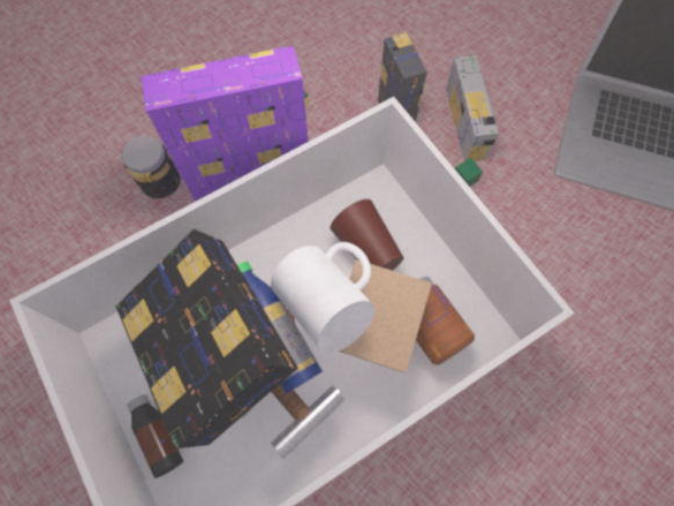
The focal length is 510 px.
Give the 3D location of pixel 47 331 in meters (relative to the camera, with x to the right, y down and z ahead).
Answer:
(-0.392, 0.106, 0.696)

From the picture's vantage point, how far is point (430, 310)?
2.449 feet

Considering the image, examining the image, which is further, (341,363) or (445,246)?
(445,246)

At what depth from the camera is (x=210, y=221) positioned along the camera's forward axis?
0.76 metres

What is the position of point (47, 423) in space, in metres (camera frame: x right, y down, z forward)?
(-0.431, 0.254, 0.763)

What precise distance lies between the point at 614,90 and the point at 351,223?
595 mm

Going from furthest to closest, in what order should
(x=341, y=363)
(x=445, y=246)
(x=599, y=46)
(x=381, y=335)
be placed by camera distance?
1. (x=599, y=46)
2. (x=445, y=246)
3. (x=341, y=363)
4. (x=381, y=335)

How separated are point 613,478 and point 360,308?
46.1cm

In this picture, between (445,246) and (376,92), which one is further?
(376,92)

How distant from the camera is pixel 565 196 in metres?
0.91

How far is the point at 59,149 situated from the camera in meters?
0.95

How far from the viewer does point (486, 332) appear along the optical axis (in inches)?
31.94

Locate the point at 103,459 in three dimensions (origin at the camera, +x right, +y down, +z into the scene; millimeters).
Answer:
(-290, 256, 636)

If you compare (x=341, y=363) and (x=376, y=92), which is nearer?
(x=341, y=363)

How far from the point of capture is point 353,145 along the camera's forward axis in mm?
814

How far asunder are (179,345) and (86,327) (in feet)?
0.90

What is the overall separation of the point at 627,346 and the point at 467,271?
0.27 m

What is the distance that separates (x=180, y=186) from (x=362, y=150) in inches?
13.11

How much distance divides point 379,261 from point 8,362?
23.56 inches

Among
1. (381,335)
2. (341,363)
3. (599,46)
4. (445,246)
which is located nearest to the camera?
(381,335)

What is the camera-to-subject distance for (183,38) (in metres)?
1.05

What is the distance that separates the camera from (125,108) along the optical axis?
98.3cm

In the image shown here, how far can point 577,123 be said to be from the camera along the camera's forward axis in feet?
3.12
